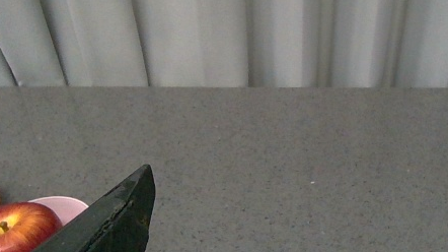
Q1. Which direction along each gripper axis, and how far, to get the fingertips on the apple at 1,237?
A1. 23.7 cm to the left; 20.4 cm down; 14.5 cm forward.

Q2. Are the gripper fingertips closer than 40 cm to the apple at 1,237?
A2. Yes.

